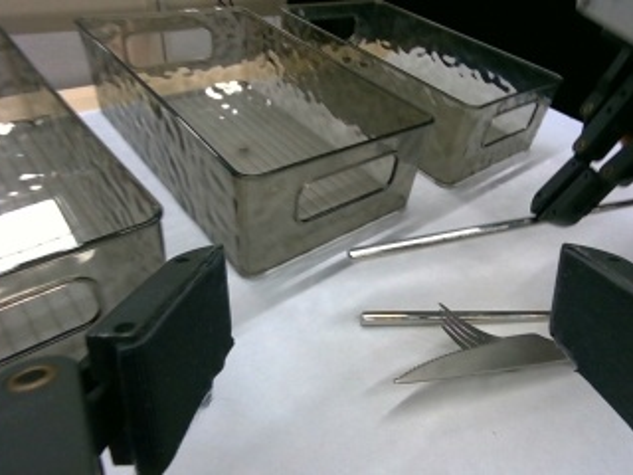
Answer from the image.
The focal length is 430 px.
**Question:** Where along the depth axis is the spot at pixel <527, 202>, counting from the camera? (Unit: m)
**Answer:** Approximately 0.362 m.

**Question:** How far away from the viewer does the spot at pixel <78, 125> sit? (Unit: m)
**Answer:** The depth is 0.250 m.

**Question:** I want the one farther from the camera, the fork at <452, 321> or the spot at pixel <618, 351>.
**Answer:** the fork at <452, 321>

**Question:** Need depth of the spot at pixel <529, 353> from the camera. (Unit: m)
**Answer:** The spot at pixel <529, 353> sits about 0.225 m away.

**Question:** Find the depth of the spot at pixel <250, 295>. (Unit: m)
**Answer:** About 0.261 m from the camera.

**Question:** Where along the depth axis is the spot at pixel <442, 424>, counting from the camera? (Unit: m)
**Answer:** It's 0.208 m away.

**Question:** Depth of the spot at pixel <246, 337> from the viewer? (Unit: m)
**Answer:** About 0.239 m.

